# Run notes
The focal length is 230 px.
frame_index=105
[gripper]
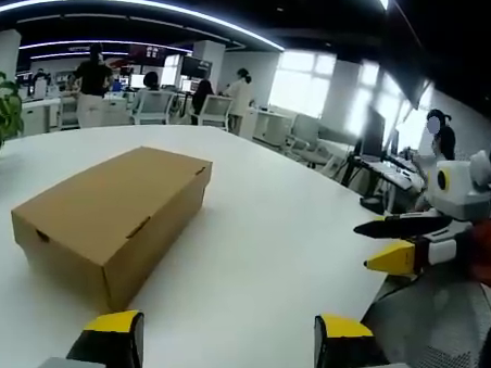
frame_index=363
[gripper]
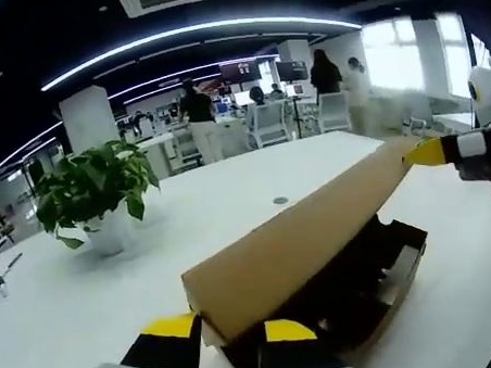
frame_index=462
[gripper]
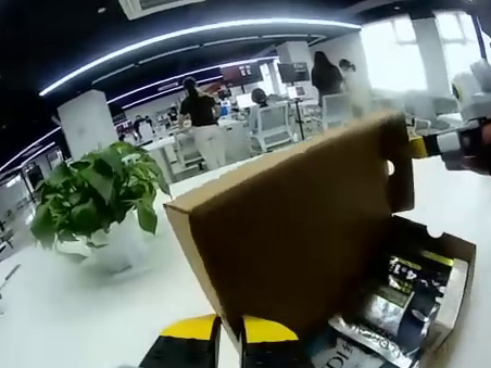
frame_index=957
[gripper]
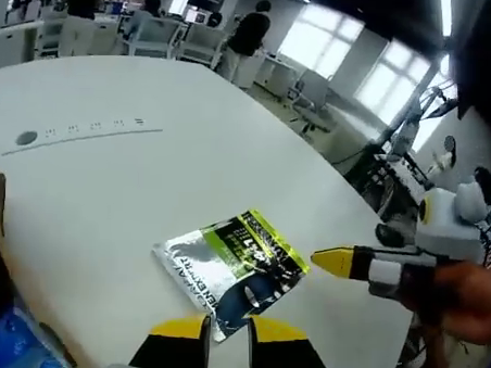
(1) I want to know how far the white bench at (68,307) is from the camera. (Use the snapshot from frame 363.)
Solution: 34.6 cm
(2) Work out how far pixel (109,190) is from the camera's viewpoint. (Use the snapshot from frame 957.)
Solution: 24.6 cm
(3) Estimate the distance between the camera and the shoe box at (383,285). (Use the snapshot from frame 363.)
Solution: 21.8 cm
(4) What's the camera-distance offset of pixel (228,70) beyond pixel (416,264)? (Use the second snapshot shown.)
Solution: 272.1 cm
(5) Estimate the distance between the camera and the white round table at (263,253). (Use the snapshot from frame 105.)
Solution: 34.9 cm
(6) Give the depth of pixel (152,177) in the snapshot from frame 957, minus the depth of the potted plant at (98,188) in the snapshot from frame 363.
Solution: -11.7 cm
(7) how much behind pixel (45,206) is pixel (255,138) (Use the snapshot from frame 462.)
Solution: 246.0 cm
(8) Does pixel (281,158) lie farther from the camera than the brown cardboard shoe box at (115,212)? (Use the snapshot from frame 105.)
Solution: yes
